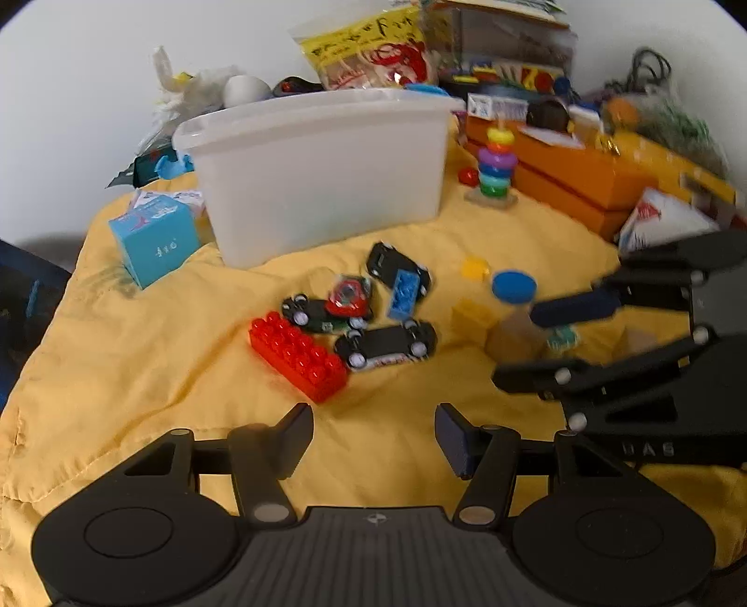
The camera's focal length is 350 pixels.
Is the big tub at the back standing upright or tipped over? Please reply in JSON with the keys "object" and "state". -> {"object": "tub", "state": "upright"}
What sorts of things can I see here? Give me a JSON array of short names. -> ["white plastic tub", "red toy brick", "blue toy brick", "toy cars", "stacking ring toy", "light blue box", "orange box", "yellow cloth", "black gripper"]
Before I pick it up, is the red brick located at (299, 357) wider than 0.5 inches? -> Yes.
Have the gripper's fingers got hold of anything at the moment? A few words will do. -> No, nothing between the fingers
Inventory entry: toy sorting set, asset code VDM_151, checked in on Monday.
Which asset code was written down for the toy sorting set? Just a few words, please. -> VDM_151
